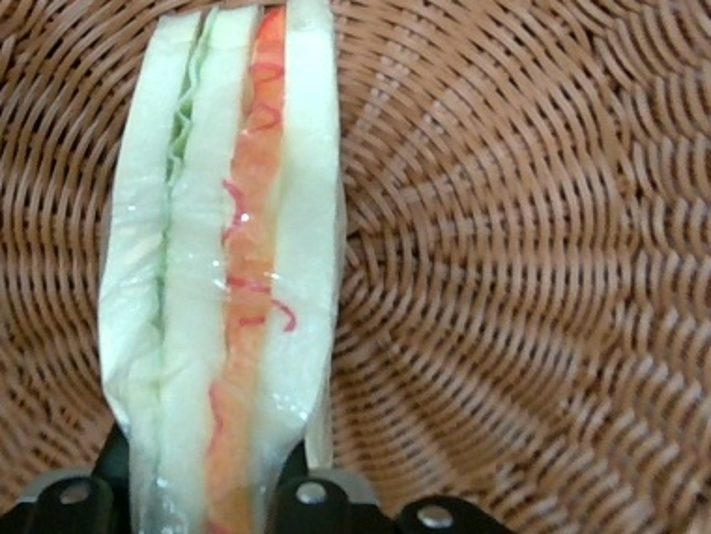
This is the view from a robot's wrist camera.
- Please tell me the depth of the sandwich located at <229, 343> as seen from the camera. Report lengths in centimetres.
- That's 14.0 centimetres.
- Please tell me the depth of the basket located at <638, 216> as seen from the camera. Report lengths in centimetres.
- That's 24.1 centimetres.
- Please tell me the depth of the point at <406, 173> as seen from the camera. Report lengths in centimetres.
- That's 23.4 centimetres.
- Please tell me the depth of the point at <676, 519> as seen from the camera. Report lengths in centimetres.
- That's 22.9 centimetres.
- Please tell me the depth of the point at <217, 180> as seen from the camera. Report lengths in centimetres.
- That's 14.9 centimetres.
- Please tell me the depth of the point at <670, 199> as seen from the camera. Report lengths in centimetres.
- That's 23.1 centimetres.
